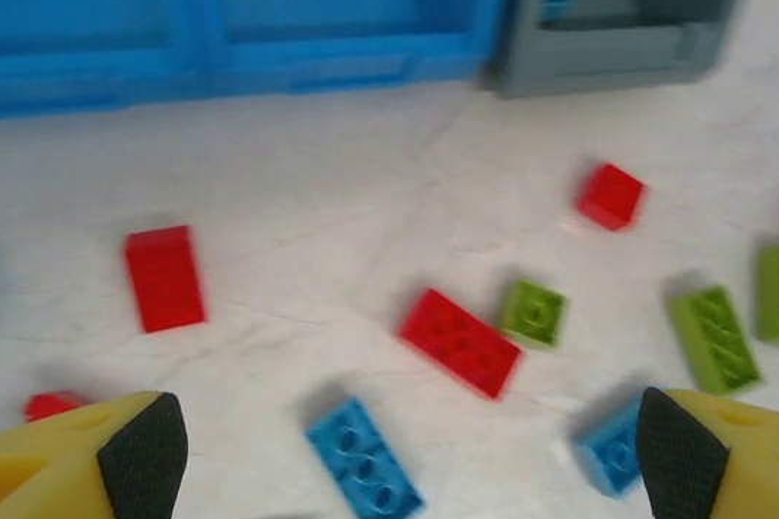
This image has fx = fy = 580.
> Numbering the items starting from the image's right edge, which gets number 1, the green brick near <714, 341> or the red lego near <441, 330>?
the green brick
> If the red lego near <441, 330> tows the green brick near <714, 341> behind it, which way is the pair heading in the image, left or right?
left
